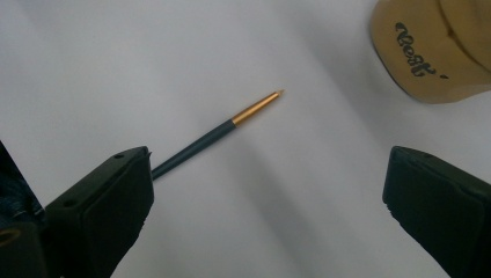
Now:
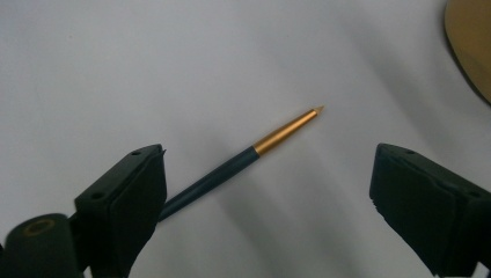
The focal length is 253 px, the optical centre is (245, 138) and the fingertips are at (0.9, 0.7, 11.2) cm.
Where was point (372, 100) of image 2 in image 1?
[320, 86]
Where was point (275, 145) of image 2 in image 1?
[247, 118]
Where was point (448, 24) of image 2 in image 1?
[373, 33]
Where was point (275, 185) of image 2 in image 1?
[251, 150]
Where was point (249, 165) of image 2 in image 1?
[229, 133]
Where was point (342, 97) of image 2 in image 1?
[298, 83]
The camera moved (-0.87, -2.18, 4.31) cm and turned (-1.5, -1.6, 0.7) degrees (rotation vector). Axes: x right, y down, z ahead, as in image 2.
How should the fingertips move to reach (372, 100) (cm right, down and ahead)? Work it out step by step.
Same point in image 1: (320, 86)
Lens distortion: small
Corrected for the turn = (320, 86) rotated by (1.5, 1.6, -0.7) degrees = (328, 78)
Disparity in x = 328 - 372 = -44 px
Pixels from centre = 328 - 245 = 83 px
Depth = (focal length * move right - pixels from centre * move ahead) / disparity = (253 * (-0.87) - 83 * 4.31) / (-44) = (-220.11 - 357.73) / (-44) = -577.84 / (-44) = 13.1 cm
Right of the camera = (x - centre x) * depth / focal length = (372 - 245) * 13.1 / 253 = 6.6 cm
Down from the camera = (y - centre y) * depth / focal length = (100 - 138) * 13.1 / 253 = -2.0 cm
From the fingertips = (right, down, depth) - fingertips = (6.6, -2.0, 13.1) - (0.9, 0.7, 11.2) = (5.7, -2.7, 1.9) cm
Between the fingers? no
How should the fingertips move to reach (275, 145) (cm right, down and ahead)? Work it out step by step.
Same point in image 1: (247, 118)
Lens distortion: small
Corrected for the turn = (247, 118) rotated by (1.5, 1.6, -0.7) degrees = (254, 111)
Disparity in y = 111 - 145 = -34 px
Pixels from centre = 111 - 138 = -27 px
Depth = (focal length * move down - pixels from centre * move ahead) / disparity = (253 * (-2.18) - (-27) * 4.31) / (-34) = (-551.54 - (-116.37)) / (-34) = -435.17 / (-34) = 12.8 cm
Right of the camera = (x - centre x) * depth / focal length = (275 - 245) * 12.8 / 253 = 1.5 cm
Down from the camera = (y - centre y) * depth / focal length = (145 - 138) * 12.8 / 253 = 0.4 cm
From the fingertips = (right, down, depth) - fingertips = (1.5, 0.4, 12.8) - (0.9, 0.7, 11.2) = (0.6, -0.3, 1.6) cm
Between the fingers? no
